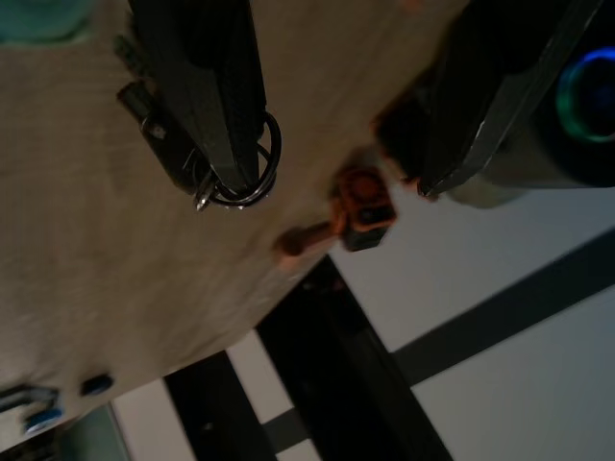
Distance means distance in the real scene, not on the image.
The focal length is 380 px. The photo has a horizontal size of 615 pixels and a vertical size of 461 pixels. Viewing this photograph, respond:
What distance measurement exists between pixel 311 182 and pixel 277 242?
14.5 centimetres

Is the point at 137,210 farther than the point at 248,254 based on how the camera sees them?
No

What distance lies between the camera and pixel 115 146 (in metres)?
0.26

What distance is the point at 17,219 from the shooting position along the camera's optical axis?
0.28 metres

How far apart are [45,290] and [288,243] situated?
312 mm

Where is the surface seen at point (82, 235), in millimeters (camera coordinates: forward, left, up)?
(333, 198, 2)

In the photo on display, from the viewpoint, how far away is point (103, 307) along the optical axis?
49.1cm

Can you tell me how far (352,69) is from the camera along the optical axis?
31.4 cm

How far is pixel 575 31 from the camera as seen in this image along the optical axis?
0.205ft

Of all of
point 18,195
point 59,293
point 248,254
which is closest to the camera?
point 18,195

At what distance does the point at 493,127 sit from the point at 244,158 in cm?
5.4

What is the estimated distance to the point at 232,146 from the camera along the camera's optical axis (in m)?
0.08

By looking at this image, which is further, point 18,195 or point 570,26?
point 18,195

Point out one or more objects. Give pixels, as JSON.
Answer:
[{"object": "keys", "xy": [177, 158]}]

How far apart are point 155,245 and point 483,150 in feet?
1.27

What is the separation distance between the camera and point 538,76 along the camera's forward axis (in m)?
0.07

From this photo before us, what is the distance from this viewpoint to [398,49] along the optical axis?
318 millimetres

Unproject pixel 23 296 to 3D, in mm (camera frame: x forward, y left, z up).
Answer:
(375, 282, -58)
